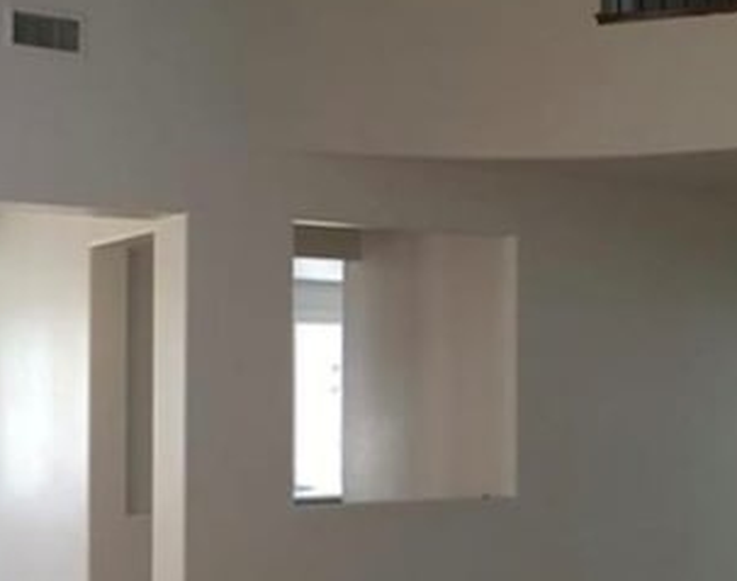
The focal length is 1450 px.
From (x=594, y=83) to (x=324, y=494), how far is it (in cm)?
458

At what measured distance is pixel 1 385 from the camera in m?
8.31

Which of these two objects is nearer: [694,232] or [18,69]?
[18,69]

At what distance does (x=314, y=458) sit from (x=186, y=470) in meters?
4.38

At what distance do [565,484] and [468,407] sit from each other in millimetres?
657

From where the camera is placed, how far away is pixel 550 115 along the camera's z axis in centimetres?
637

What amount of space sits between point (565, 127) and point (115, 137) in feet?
6.37

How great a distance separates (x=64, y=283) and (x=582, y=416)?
2.77 meters

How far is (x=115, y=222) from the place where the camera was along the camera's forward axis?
22.4 feet

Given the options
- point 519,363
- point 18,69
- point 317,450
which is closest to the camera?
point 18,69

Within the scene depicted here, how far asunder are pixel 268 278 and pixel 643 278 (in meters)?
2.04

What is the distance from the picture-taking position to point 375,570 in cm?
640

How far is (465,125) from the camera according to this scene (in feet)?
21.0

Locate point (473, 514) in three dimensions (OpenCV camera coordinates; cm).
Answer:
(48, 103, 663)

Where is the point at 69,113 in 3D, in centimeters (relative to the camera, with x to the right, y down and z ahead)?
(-118, -70, 581)

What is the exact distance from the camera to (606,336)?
7.05 meters

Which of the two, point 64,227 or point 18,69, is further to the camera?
point 64,227

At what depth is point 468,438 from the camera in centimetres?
719

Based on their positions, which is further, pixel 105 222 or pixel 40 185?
pixel 105 222

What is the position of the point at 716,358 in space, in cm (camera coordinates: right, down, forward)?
(180, 35, 738)

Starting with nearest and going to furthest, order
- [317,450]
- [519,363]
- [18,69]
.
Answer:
[18,69], [519,363], [317,450]

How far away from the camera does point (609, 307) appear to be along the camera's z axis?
7.07 metres

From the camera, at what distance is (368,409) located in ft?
26.0
